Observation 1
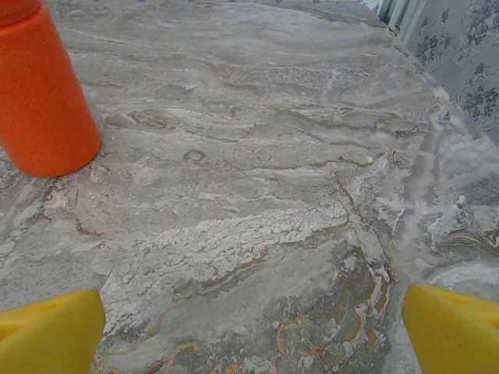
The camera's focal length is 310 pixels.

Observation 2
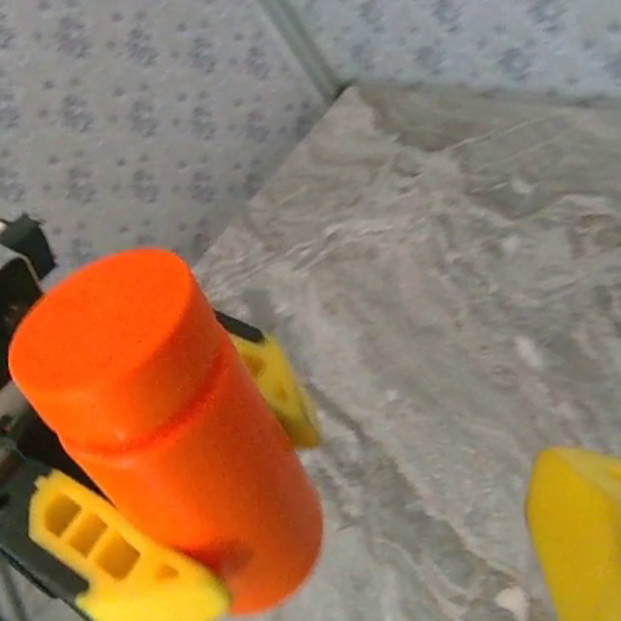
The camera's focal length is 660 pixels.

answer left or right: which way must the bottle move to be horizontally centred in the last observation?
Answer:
right
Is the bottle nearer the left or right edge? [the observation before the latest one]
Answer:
left
